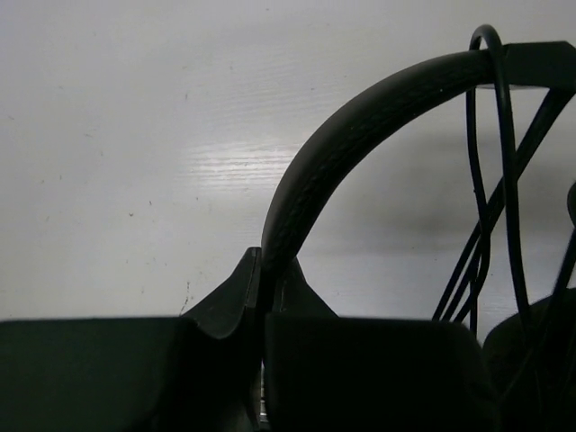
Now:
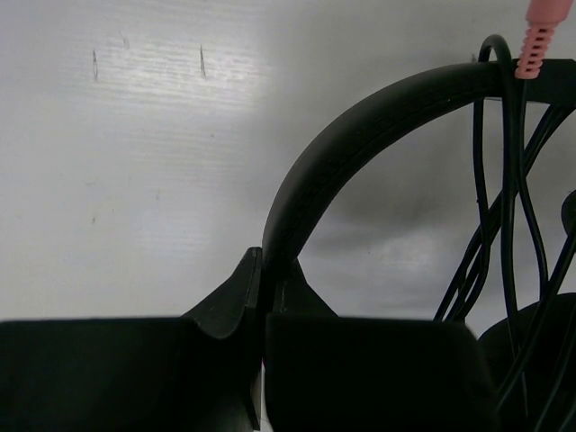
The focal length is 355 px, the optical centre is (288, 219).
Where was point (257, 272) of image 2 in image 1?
on the gripper
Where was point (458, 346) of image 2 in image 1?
on the gripper
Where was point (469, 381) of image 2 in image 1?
on the gripper
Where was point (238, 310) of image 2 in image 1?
on the gripper
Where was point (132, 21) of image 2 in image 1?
out of view
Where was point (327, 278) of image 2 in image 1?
hidden
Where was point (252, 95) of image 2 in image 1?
out of view
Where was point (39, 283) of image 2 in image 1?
[146, 159]
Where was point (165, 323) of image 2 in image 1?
on the gripper
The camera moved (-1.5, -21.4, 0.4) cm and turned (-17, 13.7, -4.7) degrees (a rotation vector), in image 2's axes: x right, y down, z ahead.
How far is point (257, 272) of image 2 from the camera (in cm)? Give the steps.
Match in image 1: it moves with the camera, so can't triangulate
Estimated depth ≈ 11.6 cm
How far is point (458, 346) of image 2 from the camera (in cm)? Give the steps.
Match in image 1: it moves with the camera, so can't triangulate
Estimated depth ≈ 3.2 cm
